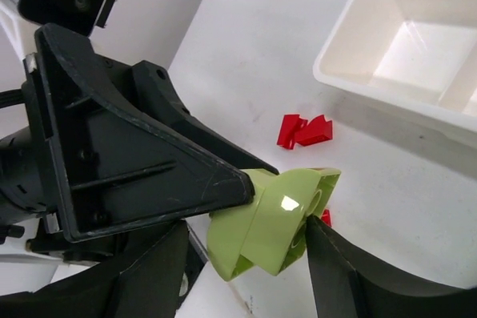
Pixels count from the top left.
Coming at the red lego at (317, 132) from the side opposite the gripper: is that from the left or right in the image? -> right
Which direction in the picture, right or left, would the red lego at (317, 132) travel if it were pushed directly away from the gripper? -> right
